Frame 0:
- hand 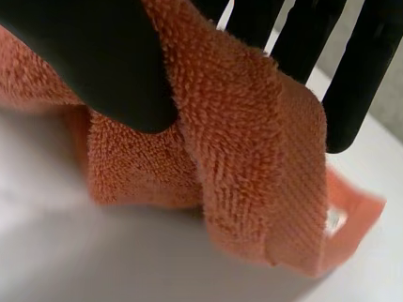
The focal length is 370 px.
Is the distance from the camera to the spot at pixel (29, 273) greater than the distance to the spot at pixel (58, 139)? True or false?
False
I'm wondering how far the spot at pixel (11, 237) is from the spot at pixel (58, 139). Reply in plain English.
The actual distance between the spot at pixel (58, 139) and the spot at pixel (11, 237) is close to 5.5 centimetres.
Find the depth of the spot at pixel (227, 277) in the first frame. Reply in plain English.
The distance from the camera to the spot at pixel (227, 277) in the first frame is 18.1 centimetres.
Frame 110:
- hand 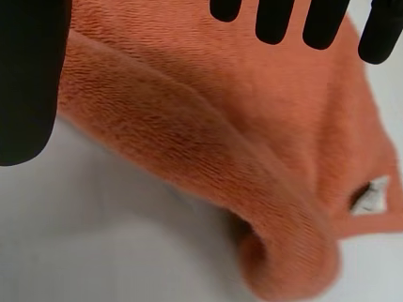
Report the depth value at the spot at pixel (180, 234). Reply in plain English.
The spot at pixel (180, 234) has a depth from the camera of 19.9 centimetres.
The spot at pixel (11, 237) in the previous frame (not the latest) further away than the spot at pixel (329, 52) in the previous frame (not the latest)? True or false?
False
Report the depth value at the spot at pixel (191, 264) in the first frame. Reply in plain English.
The distance from the camera to the spot at pixel (191, 264) in the first frame is 17.6 centimetres.
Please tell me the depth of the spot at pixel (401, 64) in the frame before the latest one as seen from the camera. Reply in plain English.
The camera sees the spot at pixel (401, 64) in the frame before the latest one at a depth of 50.3 centimetres.
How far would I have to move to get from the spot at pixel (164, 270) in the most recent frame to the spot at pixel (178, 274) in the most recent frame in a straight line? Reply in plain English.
The segment joining the spot at pixel (164, 270) in the most recent frame and the spot at pixel (178, 274) in the most recent frame has a length of 0.9 centimetres.
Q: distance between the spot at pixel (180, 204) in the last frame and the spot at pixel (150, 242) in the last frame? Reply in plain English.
The actual distance between the spot at pixel (180, 204) in the last frame and the spot at pixel (150, 242) in the last frame is close to 2.6 centimetres.
